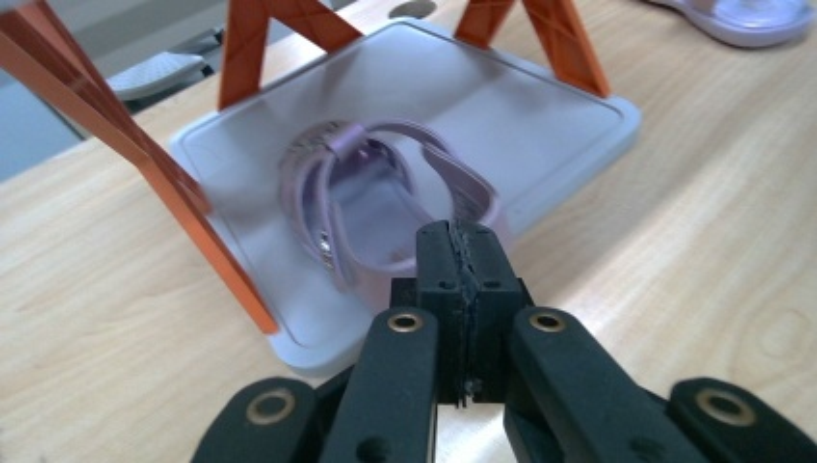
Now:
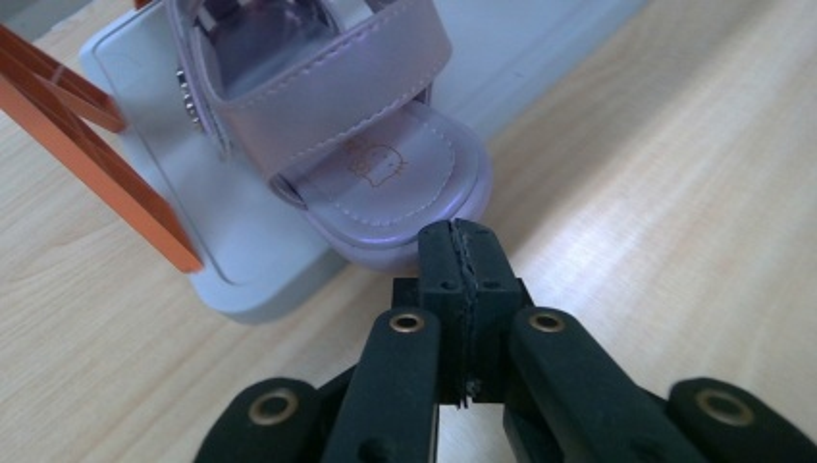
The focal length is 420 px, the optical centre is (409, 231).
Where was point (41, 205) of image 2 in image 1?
[133, 262]
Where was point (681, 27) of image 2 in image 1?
[629, 189]
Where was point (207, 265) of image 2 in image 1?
[281, 330]
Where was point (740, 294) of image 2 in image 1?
[653, 382]
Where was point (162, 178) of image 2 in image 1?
[243, 256]
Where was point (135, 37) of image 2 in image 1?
[216, 135]
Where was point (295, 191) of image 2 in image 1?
[358, 282]
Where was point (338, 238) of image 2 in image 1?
hidden
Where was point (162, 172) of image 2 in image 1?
[243, 252]
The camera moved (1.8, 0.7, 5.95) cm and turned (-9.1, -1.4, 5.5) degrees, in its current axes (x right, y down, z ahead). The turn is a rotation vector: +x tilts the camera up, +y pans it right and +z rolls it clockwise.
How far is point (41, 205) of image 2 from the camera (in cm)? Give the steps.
Match in image 1: (133, 262)
Lens distortion: small
With the camera's turn undone = (133, 262) rotated by (9.1, 1.4, -5.5) degrees = (149, 221)
Disparity in x = 149 - 41 = 108 px
Pixels from centre = 149 - 409 = -260 px
Depth = (focal length × move right - pixels from centre × move ahead) / disparity = (420 × 1.8 - (-260) × 5.95) / 108 = (756 - (-1547)) / 108 = 2303 / 108 = 21.3 cm
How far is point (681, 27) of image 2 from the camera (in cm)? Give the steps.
Match in image 1: (629, 189)
Lens distortion: small
With the camera's turn undone = (629, 189) rotated by (9.1, 1.4, -5.5) degrees = (641, 96)
Disparity in y = 96 - 27 = 69 px
Pixels from centre = 96 - 231 = -135 px
Depth = (focal length × move down - pixels from centre × move ahead) / disparity = (420 × 0.7 - (-135) × 5.95) / 69 = (294 - (-803.25)) / 69 = 1097.25 / 69 = 15.9 cm
